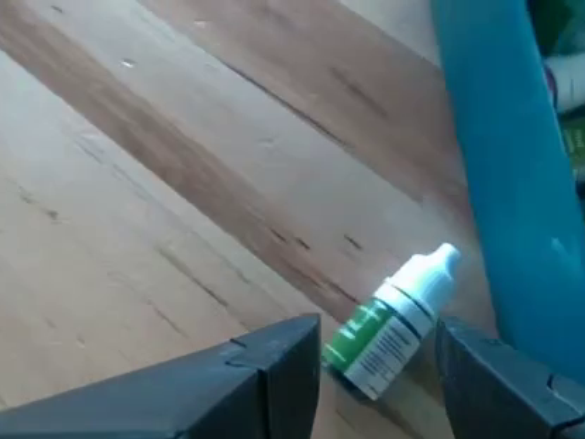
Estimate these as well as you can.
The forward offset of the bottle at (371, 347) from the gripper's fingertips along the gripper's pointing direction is 0.006 m.
